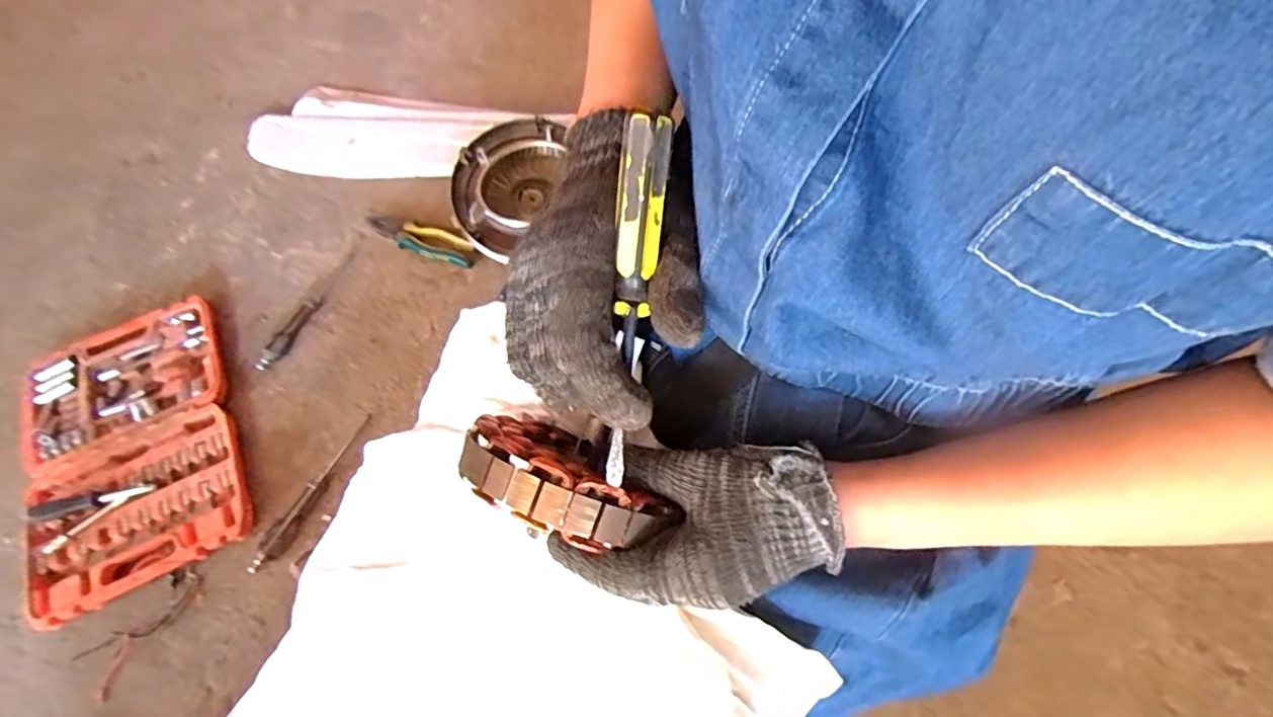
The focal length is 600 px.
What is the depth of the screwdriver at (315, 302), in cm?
85.0
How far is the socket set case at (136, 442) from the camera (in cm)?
75.0
